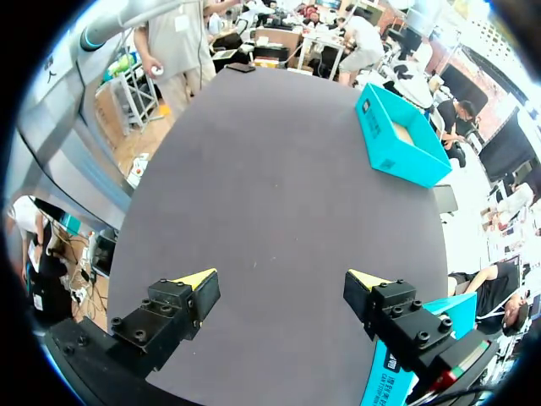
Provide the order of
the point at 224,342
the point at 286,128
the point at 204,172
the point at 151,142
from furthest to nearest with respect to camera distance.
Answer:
the point at 151,142 → the point at 286,128 → the point at 204,172 → the point at 224,342

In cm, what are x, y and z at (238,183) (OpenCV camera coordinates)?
(-10.1, -5.6, 39.8)

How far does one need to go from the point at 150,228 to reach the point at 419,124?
102.5cm

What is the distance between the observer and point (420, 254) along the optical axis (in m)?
0.392

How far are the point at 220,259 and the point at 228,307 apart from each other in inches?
3.80

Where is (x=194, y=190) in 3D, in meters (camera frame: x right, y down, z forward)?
(-0.203, -0.040, 0.375)

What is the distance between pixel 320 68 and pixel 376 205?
2.473 metres

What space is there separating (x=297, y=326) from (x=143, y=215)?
41.7 centimetres

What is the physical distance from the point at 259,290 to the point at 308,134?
44.4 cm

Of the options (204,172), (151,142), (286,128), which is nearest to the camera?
(204,172)

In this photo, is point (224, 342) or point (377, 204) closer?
point (224, 342)

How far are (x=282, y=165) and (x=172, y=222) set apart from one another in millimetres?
298

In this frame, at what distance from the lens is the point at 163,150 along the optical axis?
40.9 cm

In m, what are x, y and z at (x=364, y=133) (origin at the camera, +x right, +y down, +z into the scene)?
(0.290, -0.265, 0.543)

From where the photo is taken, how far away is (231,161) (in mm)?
422

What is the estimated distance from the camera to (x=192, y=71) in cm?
71.5

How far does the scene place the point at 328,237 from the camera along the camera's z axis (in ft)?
1.234

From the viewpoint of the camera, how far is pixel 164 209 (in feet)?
1.127

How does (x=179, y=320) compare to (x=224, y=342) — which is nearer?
(x=179, y=320)

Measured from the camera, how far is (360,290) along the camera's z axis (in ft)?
0.283

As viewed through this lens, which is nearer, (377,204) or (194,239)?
(194,239)

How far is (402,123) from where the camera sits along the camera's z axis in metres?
0.643

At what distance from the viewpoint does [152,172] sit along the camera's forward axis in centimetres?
37.5
